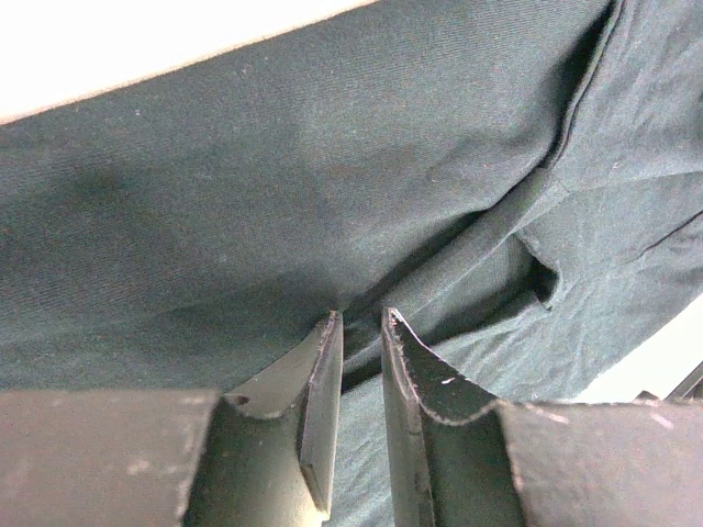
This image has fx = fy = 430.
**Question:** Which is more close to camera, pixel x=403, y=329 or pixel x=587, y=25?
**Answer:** pixel x=403, y=329

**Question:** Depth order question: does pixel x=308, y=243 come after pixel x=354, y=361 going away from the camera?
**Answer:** no

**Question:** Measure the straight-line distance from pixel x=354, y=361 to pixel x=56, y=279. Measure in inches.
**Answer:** 3.9

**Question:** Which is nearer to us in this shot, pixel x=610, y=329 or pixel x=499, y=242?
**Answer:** pixel x=499, y=242

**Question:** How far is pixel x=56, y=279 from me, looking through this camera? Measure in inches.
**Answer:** 3.7

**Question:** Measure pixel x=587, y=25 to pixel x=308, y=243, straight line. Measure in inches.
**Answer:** 4.7

